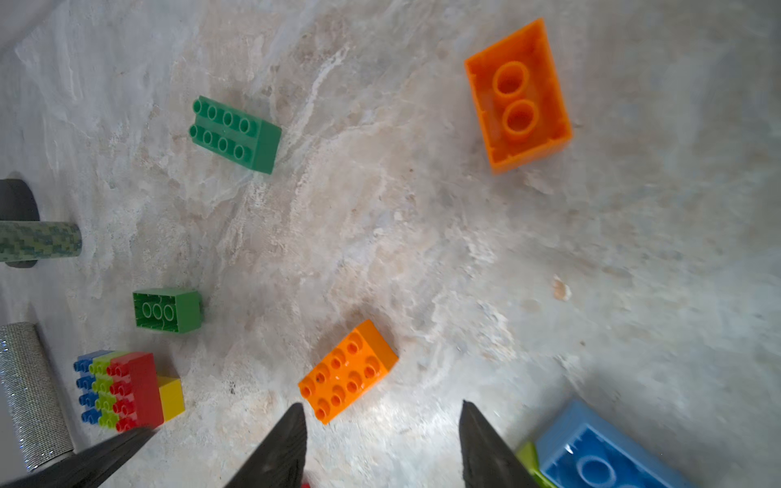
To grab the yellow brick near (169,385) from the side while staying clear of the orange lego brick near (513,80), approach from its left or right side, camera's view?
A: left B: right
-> A
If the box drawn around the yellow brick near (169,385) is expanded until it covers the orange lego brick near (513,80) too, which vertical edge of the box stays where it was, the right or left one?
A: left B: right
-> A
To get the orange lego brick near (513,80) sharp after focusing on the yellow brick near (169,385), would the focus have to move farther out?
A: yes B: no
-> B
